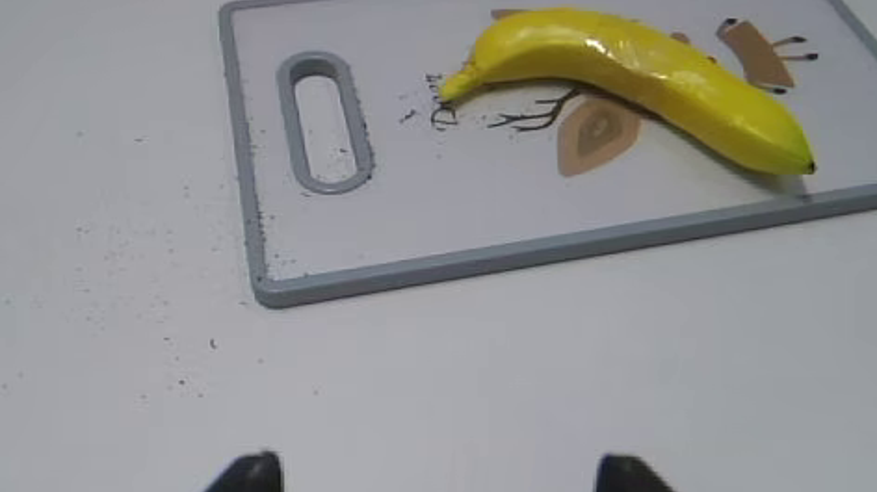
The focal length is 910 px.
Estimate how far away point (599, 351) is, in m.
0.401
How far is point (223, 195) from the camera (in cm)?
46.8
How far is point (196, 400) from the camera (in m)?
0.393
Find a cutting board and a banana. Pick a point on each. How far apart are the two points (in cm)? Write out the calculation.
Cutting board: pixel (372, 188), depth ≈ 46.4 cm
Banana: pixel (608, 52), depth ≈ 47.6 cm
Gap across the image ≈ 14.2 cm
Depth gap = 47.6 − 46.4 = 1.2 cm
Distance = √(gap across the image² + depth gap²) = √(14.2² + 1.2²) = 14.3 cm
